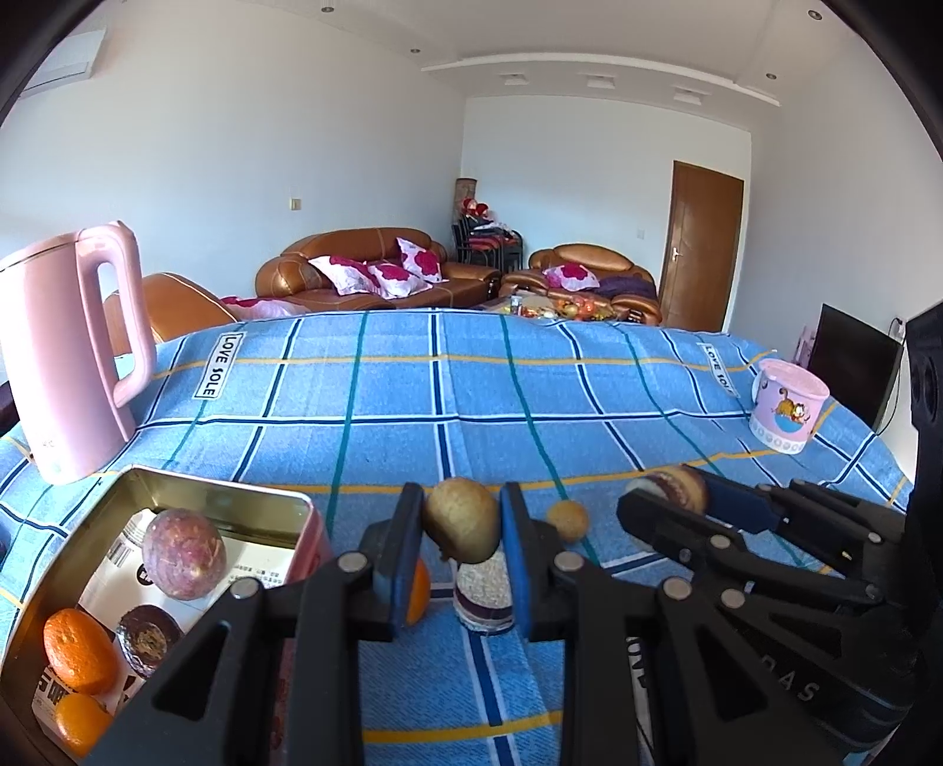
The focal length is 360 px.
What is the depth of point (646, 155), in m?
2.96
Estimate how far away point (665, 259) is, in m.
3.40
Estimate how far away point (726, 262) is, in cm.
308.0
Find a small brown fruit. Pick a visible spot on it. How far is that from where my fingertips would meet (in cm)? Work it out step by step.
Where the fingertips would meet: at (460, 496), depth ≈ 13.1 cm
Small brown fruit: at (460, 511), depth ≈ 10.5 cm
Ahead = object depth - fingertip depth = 10.5 - 13.1 = -2.6 cm
Right of the fingertips ≈ 0.0 cm
Down from the fingertips ≈ -0.2 cm
Distance = √(ahead² + right² + down²) = √((-2.6)² + 0.0² + (-0.2)²) = 2.6 cm
